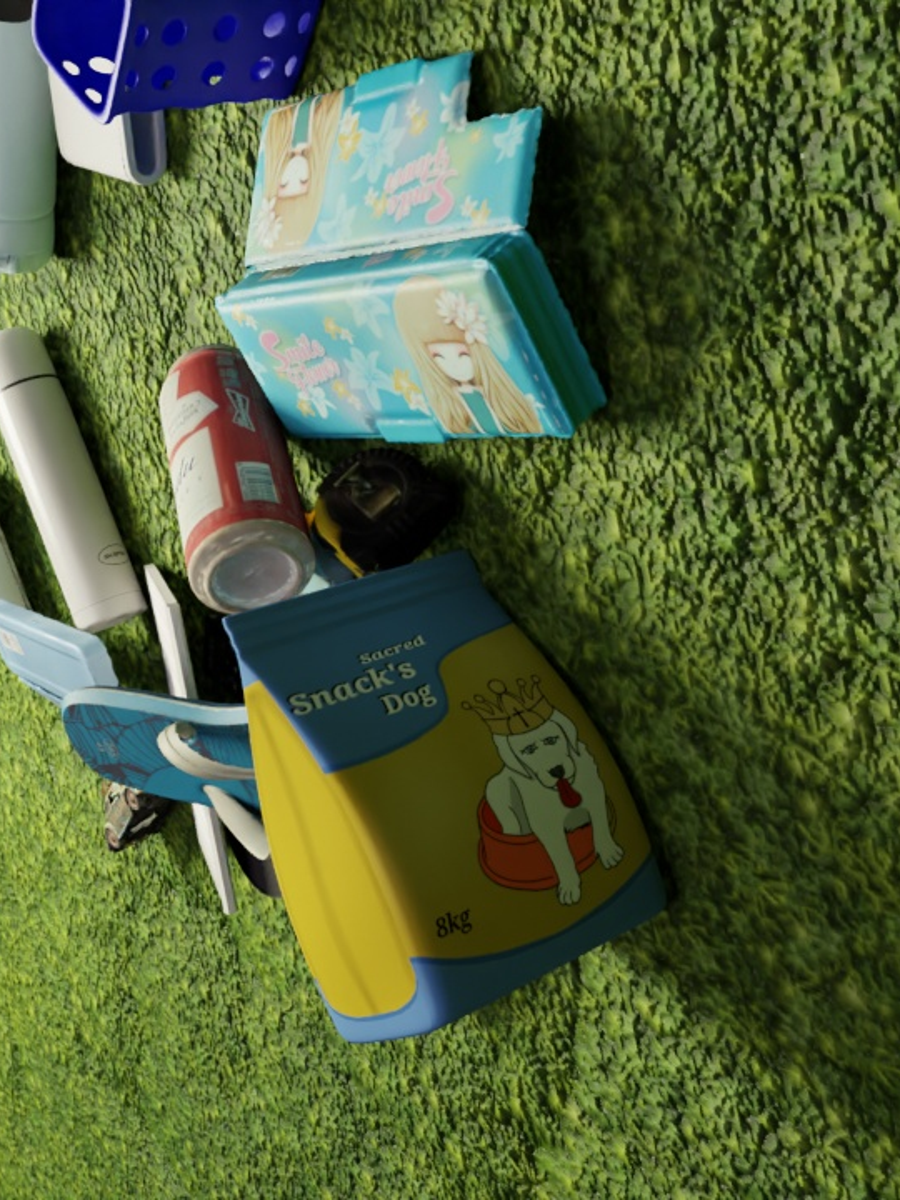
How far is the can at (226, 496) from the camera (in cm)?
84.1
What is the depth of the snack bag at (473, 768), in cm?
73.3
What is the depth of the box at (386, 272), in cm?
73.5
